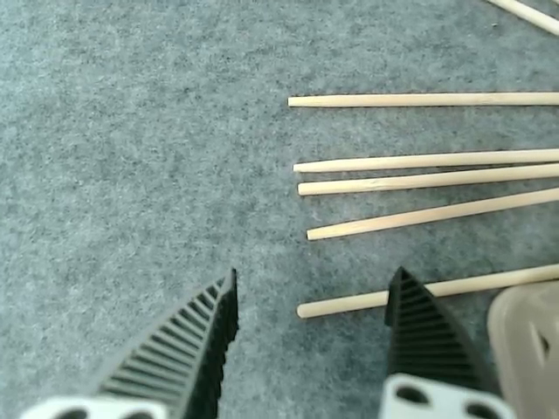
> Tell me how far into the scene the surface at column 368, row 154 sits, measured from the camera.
6.5 inches
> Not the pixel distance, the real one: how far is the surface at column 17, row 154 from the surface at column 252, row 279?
4.4 inches
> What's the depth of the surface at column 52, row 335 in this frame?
5.8 inches
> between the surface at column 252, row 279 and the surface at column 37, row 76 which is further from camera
the surface at column 37, row 76
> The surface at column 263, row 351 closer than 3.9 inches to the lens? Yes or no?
no
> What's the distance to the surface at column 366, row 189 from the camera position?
6.3 inches
